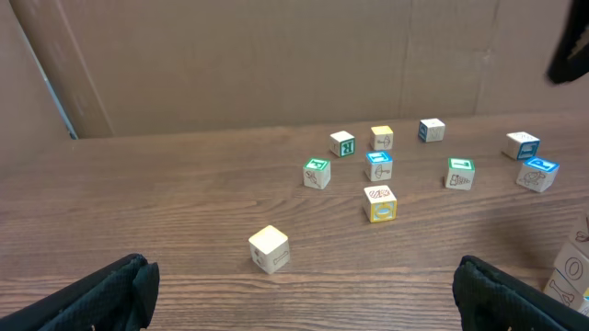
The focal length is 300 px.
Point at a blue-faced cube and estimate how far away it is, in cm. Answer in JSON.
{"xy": [538, 171], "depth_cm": 36.7}
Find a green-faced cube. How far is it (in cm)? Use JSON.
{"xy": [461, 165], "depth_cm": 38.4}
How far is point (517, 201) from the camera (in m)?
0.364
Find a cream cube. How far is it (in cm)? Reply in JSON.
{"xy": [269, 242], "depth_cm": 29.6}
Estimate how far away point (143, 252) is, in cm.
34.1
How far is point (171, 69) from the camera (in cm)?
60.6
